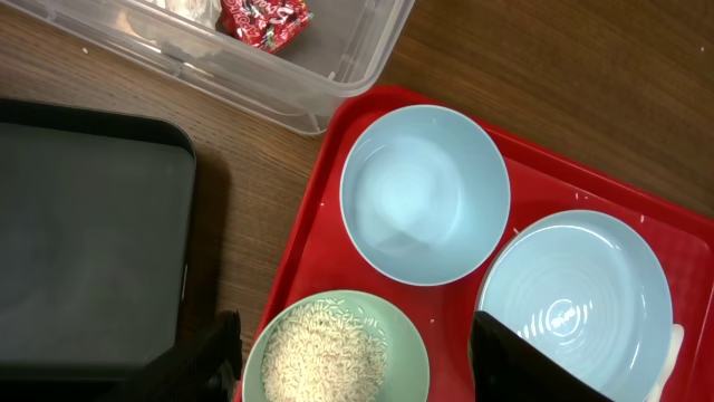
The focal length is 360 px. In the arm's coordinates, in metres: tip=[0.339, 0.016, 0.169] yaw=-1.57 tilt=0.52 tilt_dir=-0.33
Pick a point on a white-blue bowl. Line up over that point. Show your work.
White-blue bowl: at (425, 189)
Spot straight below the gripper: (312, 255)
Offset right in the picture ≈ 0.087 m
Offset up in the picture ≈ 0.052 m
Picture right, in the arm's axes = (cos(yaw), sin(yaw)) = (cos(-1.57), sin(-1.57)) = (0.001, -1.000)
Picture up, in the arm's axes = (-sin(yaw), cos(yaw)) = (1.000, 0.001)
Move = offset right · picture right + offset up · picture up = 0.087 · (0.001, -1.000) + 0.052 · (1.000, 0.001) = (0.052, -0.087) m
Target = tip + move = (0.339, 0.016) + (0.052, -0.087) = (0.391, -0.071) m
Distance to move = √(0.052² + (-0.087)²) = 0.101 m
Already lined up (within 0.02 m)? 0.101 ≥ 0.02, so no
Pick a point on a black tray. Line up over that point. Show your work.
Black tray: at (97, 166)
Spot straight below the gripper: (312, 255)
Offset right in the picture ≈ -0.147 m
Offset up in the picture ≈ 0.062 m
Picture right, in the arm's axes = (cos(yaw), sin(yaw)) = (cos(-1.57), sin(-1.57)) = (0.001, -1.000)
Picture up, in the arm's axes = (-sin(yaw), cos(yaw)) = (1.000, 0.001)
Move = offset right · picture right + offset up · picture up = -0.147 · (0.001, -1.000) + 0.062 · (1.000, 0.001) = (0.062, 0.147) m
Target = tip + move = (0.339, 0.016) + (0.062, 0.147) = (0.401, 0.163) m
Distance to move = √(0.062² + 0.147²) = 0.160 m
Already lined up (within 0.02 m)? 0.160 ≥ 0.02, so no
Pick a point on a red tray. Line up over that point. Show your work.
Red tray: at (556, 185)
Spot straight below the gripper: (312, 255)
Offset right in the picture ≈ 0.207 m
Offset up in the picture ≈ 0.057 m
Picture right, in the arm's axes = (cos(yaw), sin(yaw)) = (cos(-1.57), sin(-1.57)) = (0.001, -1.000)
Picture up, in the arm's axes = (-sin(yaw), cos(yaw)) = (1.000, 0.001)
Move = offset right · picture right + offset up · picture up = 0.207 · (0.001, -1.000) + 0.057 · (1.000, 0.001) = (0.057, -0.207) m
Target = tip + move = (0.339, 0.016) + (0.057, -0.207) = (0.396, -0.191) m
Distance to move = √(0.057² + (-0.207)²) = 0.215 m
Already lined up (within 0.02 m)? 0.215 ≥ 0.02, so no
